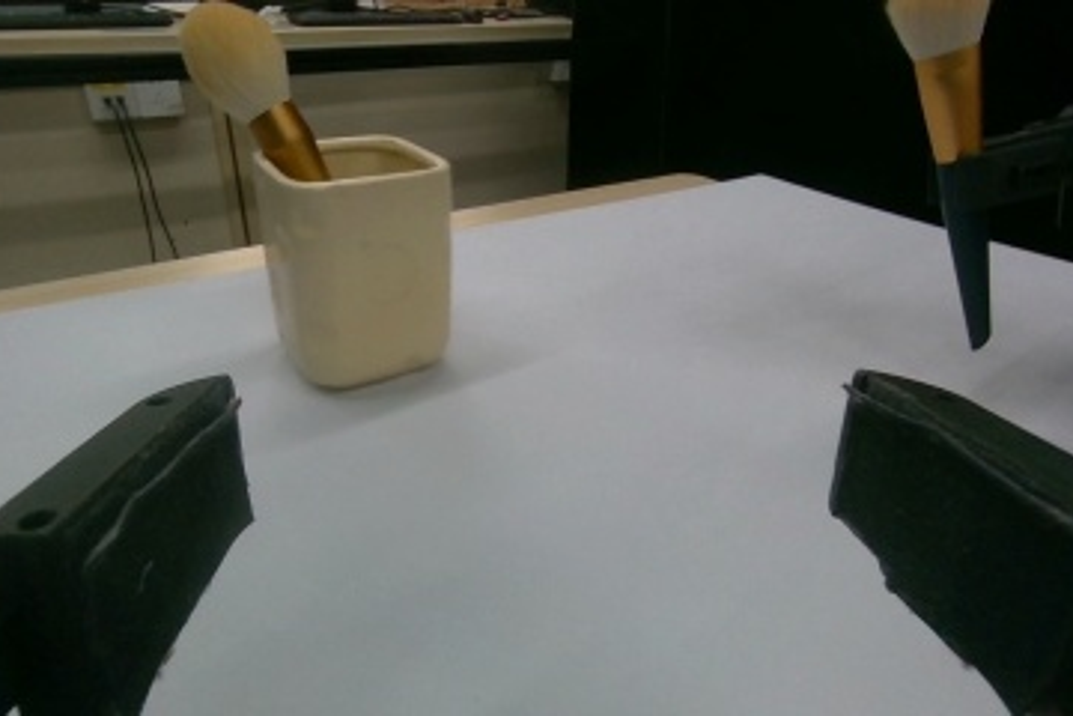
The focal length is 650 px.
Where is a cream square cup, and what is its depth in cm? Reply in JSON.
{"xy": [356, 228], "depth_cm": 28.9}
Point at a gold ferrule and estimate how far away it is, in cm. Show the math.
Location: (949, 73)
Edge pixels: (947, 56), (951, 163)
Span in the image = sqrt((951 - 947)**2 + (163 - 56)**2) = 107 px
True span ~ 4.5 cm
Distance from the camera = focal length * true span / span in the image = 650 * 4.5 / 107 = 27.3 cm
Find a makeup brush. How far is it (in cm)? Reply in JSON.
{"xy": [230, 46], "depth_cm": 28.2}
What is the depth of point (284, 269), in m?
0.311
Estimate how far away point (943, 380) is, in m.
0.358
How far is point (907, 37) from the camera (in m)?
0.268
